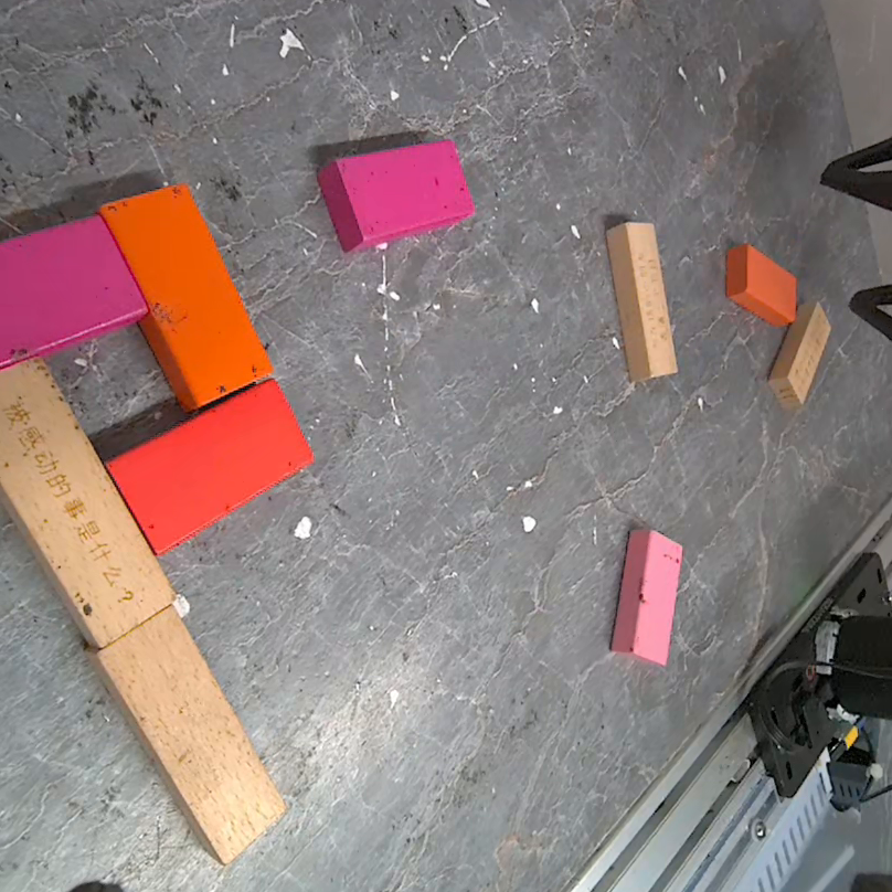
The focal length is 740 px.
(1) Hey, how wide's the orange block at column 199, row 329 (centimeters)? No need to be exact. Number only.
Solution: 3
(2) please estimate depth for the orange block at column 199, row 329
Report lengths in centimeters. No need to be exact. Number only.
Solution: 23
